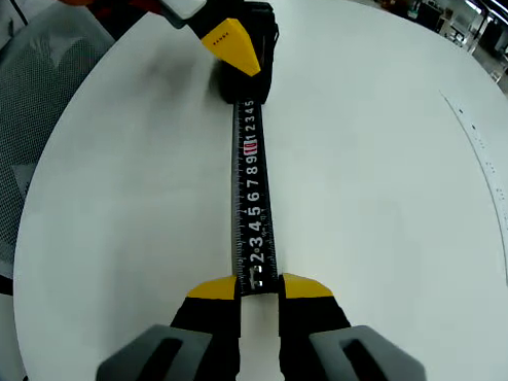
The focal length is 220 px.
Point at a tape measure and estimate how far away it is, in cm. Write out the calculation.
Pixel: (251, 214)
Edges: (234, 198), (269, 195)
Size in the image = √((269 − 234)² + (198 − 195)²) = 35 px
Actual size ≈ 2.2 cm
Depth = focal length × actual size / size in the image = 220 × 2.2 / 35 = 13.8 cm
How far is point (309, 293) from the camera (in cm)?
8.4
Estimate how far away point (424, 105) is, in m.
0.225
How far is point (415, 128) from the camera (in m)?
0.201
